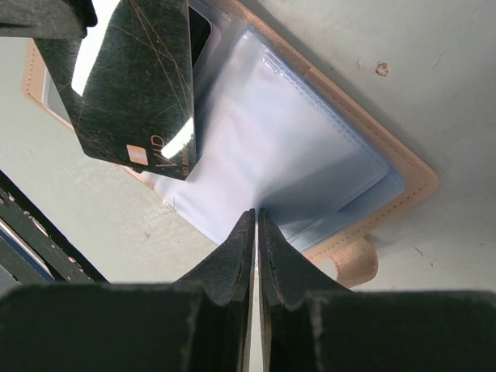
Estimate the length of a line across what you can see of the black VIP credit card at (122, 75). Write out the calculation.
True size ≈ 5.2 cm
Opposite edges: (47, 67), (192, 83)
Apparent size = √((192 - 47)² + (83 - 67)²) = 146 px
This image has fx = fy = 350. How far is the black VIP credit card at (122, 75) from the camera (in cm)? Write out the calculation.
Distance = focal length × true size / apparent size = 350 × 5.2 / 146 = 12.5 cm
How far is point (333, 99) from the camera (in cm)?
11.5
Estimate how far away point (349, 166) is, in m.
0.12
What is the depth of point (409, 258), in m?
0.14
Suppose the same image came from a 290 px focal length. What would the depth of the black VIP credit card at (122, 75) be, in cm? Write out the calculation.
Distance = focal length × true size / apparent size = 290 × 5.2 / 146 = 10.3 cm
